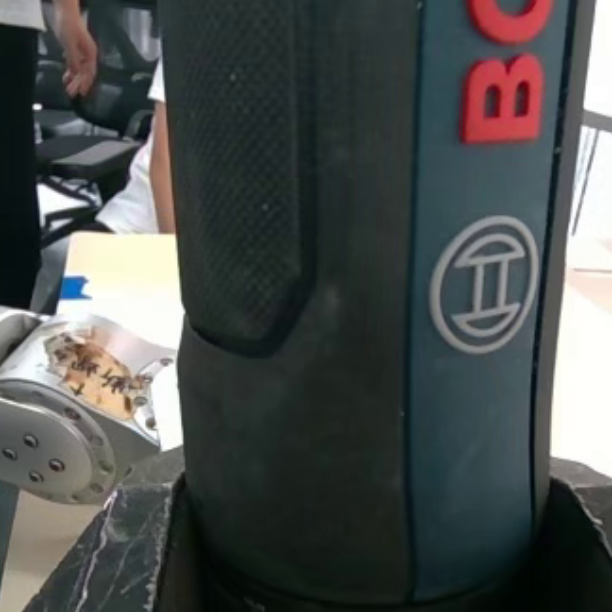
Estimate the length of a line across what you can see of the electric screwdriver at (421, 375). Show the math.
Real size ≈ 3.4 cm
Endpoints: (180, 375), (552, 375)
Size in pixels = 552 - 180 = 372 px
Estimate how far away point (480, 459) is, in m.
0.066
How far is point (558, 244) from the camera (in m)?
0.063
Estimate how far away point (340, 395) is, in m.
0.062
